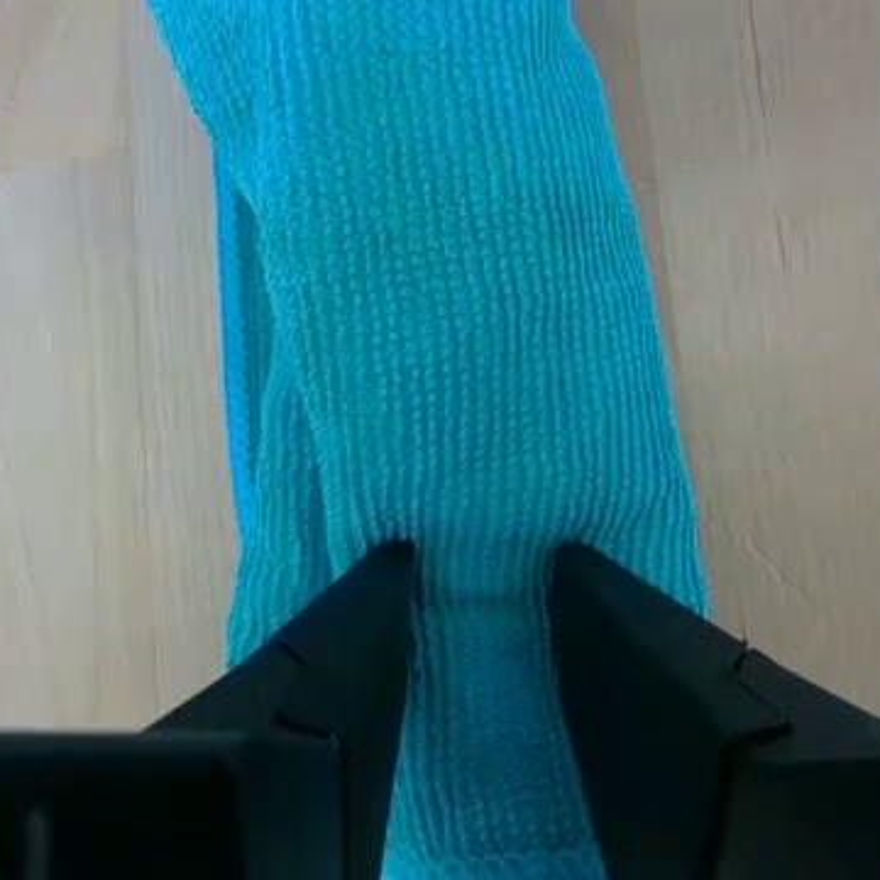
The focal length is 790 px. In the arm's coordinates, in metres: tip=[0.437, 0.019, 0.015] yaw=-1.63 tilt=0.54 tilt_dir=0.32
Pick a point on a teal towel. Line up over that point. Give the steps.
Teal towel: at (451, 402)
Going straight down, the gripper lands at: (485, 586)
Gap right in the image ~ -0.002 m
Gap up in the image ~ 0.025 m
Image right, in the arm's axes = (cos(yaw), sin(yaw)) = (cos(-1.63), sin(-1.63)) = (-0.059, -0.998)
Image up, in the arm's axes = (-sin(yaw), cos(yaw)) = (0.998, -0.059)
Move = gap right * image right + gap up * image up = -0.002 * (-0.059, -0.998) + 0.025 * (0.998, -0.059) = (0.025, 0.001) m
Goal = tip + move = (0.437, 0.019) + (0.025, 0.001) = (0.462, 0.020) m
Distance to move = sqrt(0.025**2 + 0.001**2) = 0.025 m
Already lined up (within 0.02 m)? 0.025 >= 0.02, so no
